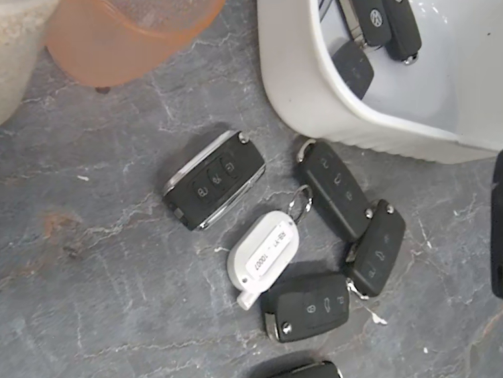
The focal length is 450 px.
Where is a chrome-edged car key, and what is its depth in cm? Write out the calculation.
Pixel: (372, 255)
Edge pixels: (355, 290), (398, 212)
Size in the image = √((398 − 355)² + (290 − 212)²) = 89 px
Physical size ≈ 6.4 cm
Depth = focal length × physical size ÷ size in the image = 450 × 6.4 ÷ 89 = 32.4 cm
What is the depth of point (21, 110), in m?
0.220
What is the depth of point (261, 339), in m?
0.270
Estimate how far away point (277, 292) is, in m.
0.262
